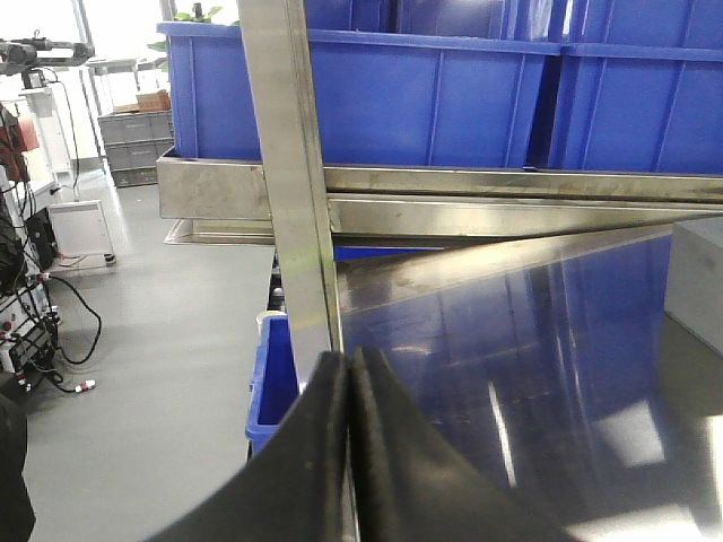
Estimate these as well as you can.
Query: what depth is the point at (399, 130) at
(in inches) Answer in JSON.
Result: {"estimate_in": 28}
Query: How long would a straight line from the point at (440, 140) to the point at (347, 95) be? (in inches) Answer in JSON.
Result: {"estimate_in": 5}
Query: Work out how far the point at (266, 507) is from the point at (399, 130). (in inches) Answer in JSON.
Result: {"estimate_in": 27}
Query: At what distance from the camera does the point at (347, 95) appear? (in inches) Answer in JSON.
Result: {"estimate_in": 27}
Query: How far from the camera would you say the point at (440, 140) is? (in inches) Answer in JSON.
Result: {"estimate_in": 28}
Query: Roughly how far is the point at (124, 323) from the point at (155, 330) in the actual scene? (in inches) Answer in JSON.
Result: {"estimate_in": 7}
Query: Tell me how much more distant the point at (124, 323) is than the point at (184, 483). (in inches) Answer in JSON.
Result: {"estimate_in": 34}
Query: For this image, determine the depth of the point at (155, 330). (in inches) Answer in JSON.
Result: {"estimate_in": 87}
